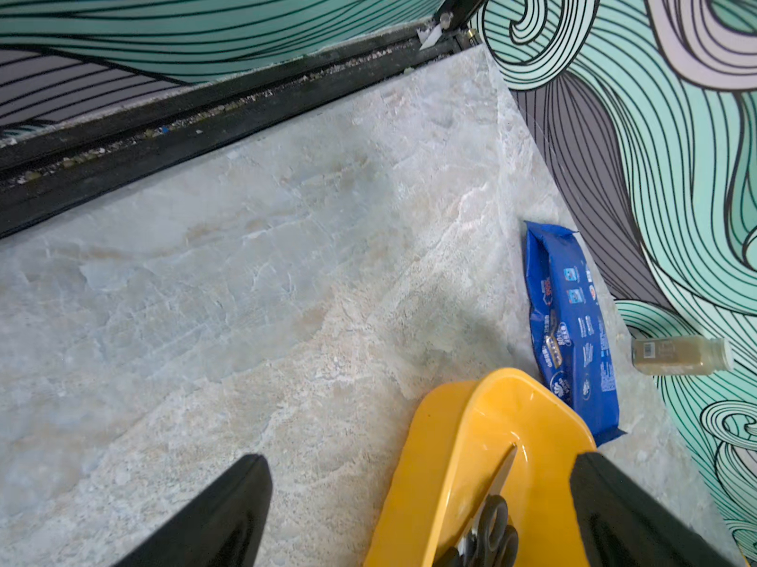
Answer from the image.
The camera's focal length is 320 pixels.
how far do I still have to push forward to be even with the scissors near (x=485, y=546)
Roughly 6.3 centimetres.

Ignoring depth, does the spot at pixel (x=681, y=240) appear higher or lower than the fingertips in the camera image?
Higher.

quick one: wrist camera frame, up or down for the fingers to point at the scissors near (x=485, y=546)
Down.

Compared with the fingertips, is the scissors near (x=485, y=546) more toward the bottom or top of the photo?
Bottom.

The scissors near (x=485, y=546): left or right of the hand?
Right.

